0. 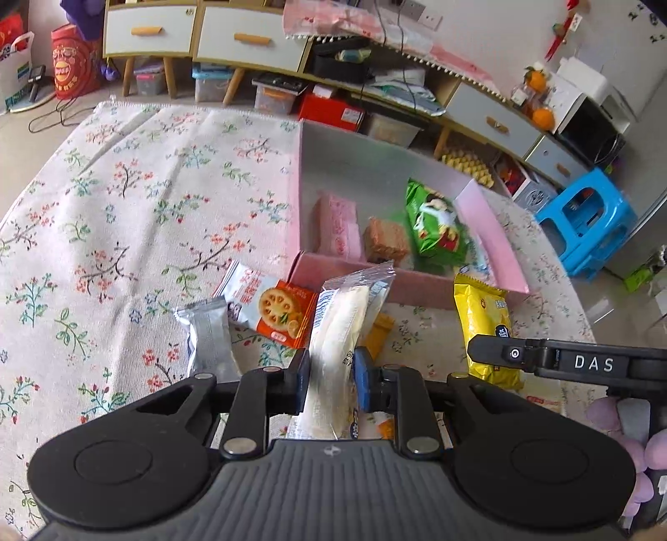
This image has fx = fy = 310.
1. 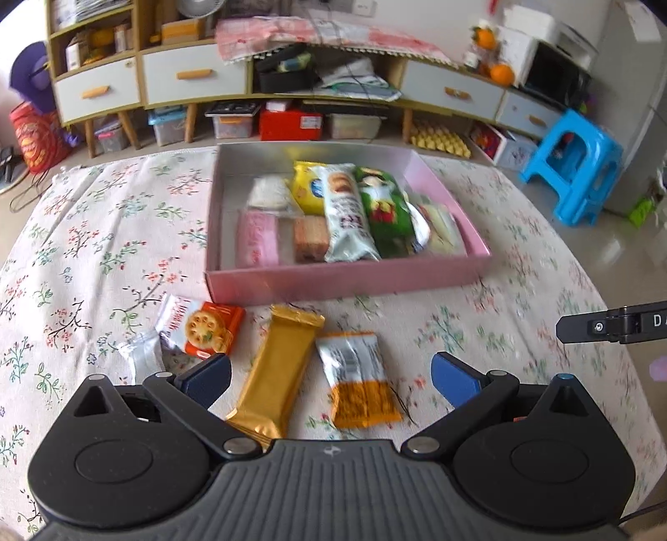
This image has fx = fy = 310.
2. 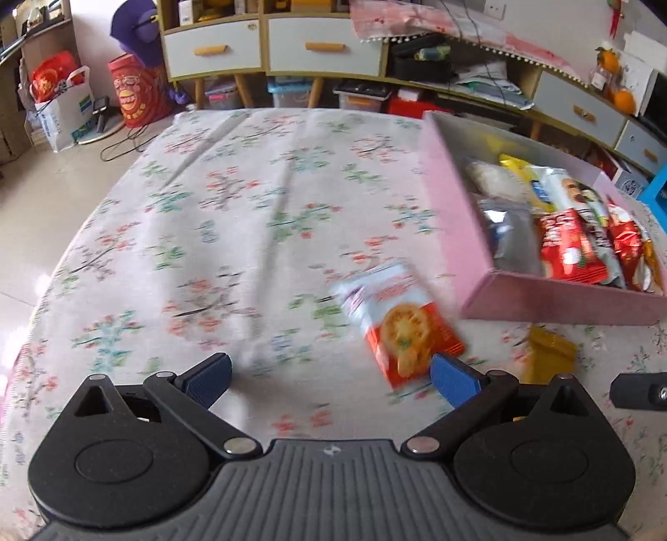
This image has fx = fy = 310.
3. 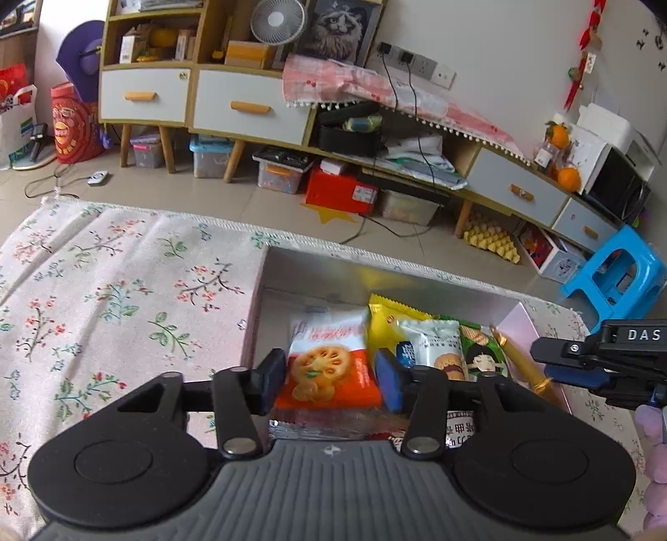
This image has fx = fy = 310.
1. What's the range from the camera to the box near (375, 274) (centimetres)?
20.0 cm
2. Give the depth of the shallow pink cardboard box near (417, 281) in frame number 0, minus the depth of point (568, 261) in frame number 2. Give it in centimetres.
7.4 cm
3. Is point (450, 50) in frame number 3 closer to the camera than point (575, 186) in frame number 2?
no
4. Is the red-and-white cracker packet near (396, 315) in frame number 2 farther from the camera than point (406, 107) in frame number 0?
no
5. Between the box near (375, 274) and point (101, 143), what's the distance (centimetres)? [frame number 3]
106.5 cm
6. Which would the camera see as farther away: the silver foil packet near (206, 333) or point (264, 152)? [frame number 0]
point (264, 152)
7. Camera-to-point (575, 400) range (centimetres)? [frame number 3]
20.2 cm
